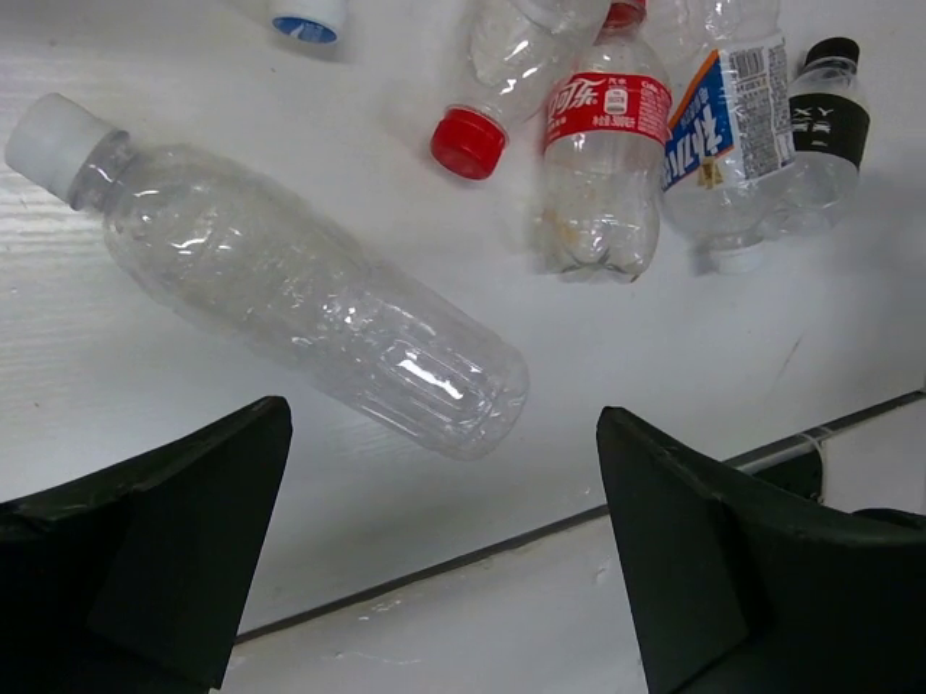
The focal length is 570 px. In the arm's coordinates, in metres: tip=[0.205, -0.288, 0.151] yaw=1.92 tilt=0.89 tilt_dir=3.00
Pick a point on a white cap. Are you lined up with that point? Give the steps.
White cap: at (55, 146)
Where the gripper would land if lowered straight down: (301, 354)
Error right in the image ≈ -0.091 m
Error up in the image ≈ 0.084 m
Image right, in the arm's axes = (cos(yaw), sin(yaw)) = (cos(1.92), sin(1.92)) = (-0.342, 0.940)
Image up, in the arm's axes = (-sin(yaw), cos(yaw)) = (-0.940, -0.342)
Move = error right · image right + error up · image up = -0.091 · (-0.342, 0.940) + 0.084 · (-0.940, -0.342) = (-0.048, -0.114) m
New position = tip + move = (0.205, -0.288) + (-0.048, -0.114) = (0.157, -0.402) m
Length of the move = √((-0.048)² + (-0.114)²) = 0.124 m
Lined up (within 0.02 m)? 0.124 ≥ 0.02, so no
